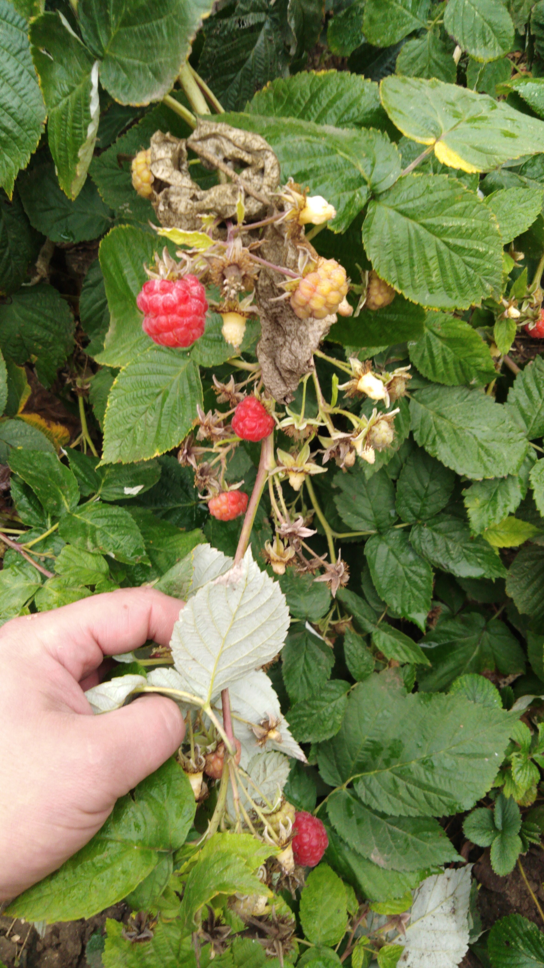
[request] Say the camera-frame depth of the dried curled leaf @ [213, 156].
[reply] About 7.9 in
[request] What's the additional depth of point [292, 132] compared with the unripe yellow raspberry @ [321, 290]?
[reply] About 1.3 in
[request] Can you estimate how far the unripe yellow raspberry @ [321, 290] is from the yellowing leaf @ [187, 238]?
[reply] About 1.6 in
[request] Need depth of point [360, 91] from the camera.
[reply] About 9.3 in
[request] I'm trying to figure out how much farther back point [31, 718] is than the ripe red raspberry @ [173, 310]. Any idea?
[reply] About 1.3 in
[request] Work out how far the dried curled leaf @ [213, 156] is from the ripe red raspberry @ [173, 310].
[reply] About 2.2 in
